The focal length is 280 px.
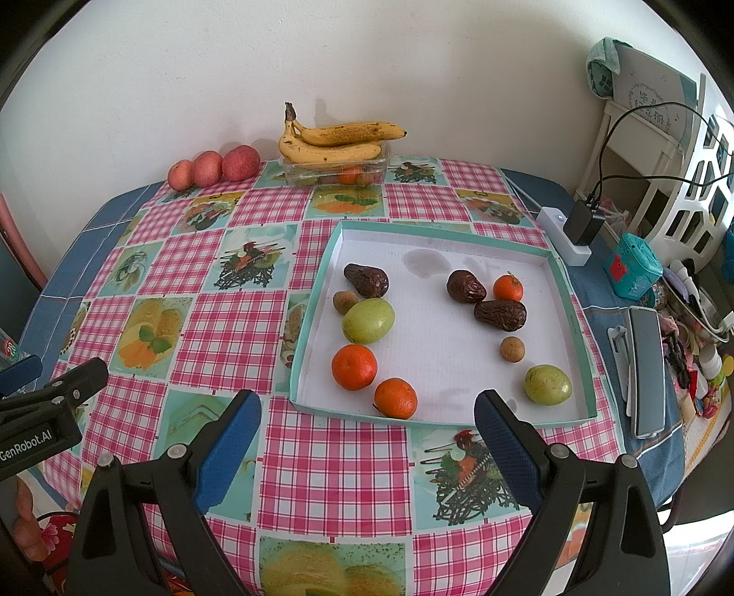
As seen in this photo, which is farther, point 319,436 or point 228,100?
point 228,100

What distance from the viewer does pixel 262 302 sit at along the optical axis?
0.302m

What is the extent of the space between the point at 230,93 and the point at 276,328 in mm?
516

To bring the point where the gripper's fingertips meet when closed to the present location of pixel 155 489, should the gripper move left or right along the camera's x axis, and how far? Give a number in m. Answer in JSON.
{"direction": "left", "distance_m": 0.055}

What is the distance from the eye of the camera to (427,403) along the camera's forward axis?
0.772ft

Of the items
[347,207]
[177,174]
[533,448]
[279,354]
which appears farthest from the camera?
[177,174]

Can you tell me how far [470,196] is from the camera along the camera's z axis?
0.433 metres

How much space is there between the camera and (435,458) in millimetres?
208

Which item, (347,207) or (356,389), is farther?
(347,207)

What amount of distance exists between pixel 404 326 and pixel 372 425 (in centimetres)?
10.4

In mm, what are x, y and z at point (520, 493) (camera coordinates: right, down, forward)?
(46, 52, 61)

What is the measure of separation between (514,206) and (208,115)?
651 mm

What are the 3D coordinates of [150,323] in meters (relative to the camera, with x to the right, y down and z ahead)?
(-0.274, 0.011, 0.282)

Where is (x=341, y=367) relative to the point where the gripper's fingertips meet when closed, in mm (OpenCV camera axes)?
(-21, 6, 96)

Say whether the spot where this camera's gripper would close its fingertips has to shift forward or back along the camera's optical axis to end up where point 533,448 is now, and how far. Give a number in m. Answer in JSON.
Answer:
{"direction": "back", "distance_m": 0.064}

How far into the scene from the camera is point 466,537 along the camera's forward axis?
6.32 inches

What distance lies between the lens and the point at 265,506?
0.178 m

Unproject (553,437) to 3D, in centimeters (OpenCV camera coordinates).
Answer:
(18.2, 11.9, 20.9)

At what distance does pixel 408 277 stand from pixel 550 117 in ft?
1.747

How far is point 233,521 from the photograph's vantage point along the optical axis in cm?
16.6

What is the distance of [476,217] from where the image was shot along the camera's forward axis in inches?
15.02

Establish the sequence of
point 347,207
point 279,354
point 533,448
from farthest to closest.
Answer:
point 347,207
point 279,354
point 533,448

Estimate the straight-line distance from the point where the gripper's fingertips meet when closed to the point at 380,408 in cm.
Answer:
9.5

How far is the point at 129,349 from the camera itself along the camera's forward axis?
0.259m

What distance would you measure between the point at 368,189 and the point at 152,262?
0.375m

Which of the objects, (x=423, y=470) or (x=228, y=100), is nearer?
(x=423, y=470)

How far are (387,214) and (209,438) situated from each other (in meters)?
0.368
